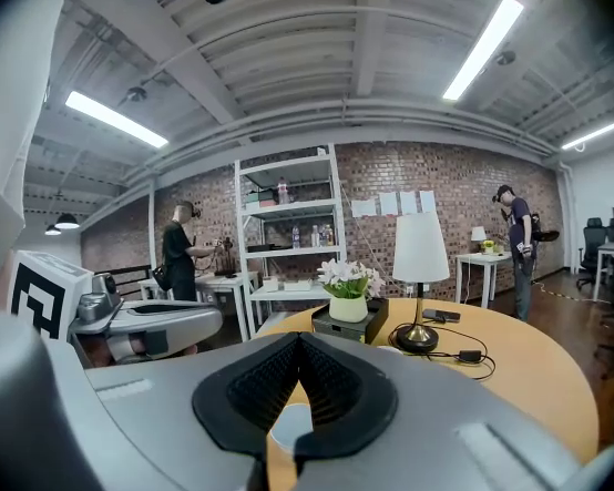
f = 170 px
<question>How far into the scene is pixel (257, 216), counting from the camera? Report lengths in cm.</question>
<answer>176.0 centimetres or so.</answer>
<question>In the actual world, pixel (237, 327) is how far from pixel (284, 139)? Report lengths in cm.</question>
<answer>Just about 262.1 centimetres.</answer>
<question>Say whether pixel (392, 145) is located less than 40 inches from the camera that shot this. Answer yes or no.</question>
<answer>no</answer>
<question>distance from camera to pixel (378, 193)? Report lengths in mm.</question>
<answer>It's about 1934 millimetres away.</answer>
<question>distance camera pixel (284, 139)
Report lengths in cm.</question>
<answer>I'd say 206.5 centimetres.</answer>
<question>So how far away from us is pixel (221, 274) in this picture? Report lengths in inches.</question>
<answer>Estimated at 80.5 inches.</answer>
